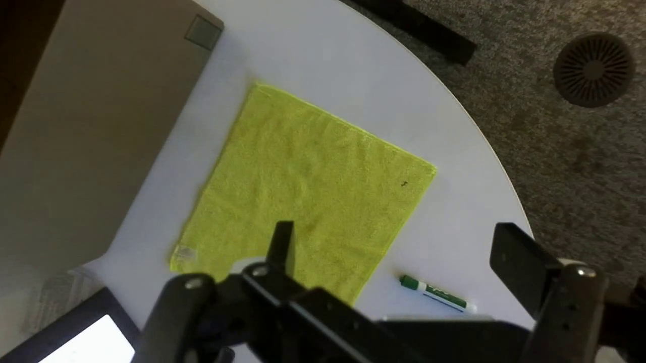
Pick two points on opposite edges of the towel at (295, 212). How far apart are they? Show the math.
Physical size ≈ 31.6 cm
Opposite edges: (211, 172), (384, 255)
Apparent size = √((384 - 211)² + (255 - 172)²) = 192 px
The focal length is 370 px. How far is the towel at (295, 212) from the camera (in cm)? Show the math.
Distance = focal length × physical size / apparent size = 370 × 31.6 / 192 = 60.9 cm
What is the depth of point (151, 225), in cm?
66.1
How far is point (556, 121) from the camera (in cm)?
121.1
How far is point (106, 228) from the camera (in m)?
0.63
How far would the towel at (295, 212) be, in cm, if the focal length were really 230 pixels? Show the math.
Distance = focal length × physical size / apparent size = 230 × 31.6 / 192 = 37.9 cm
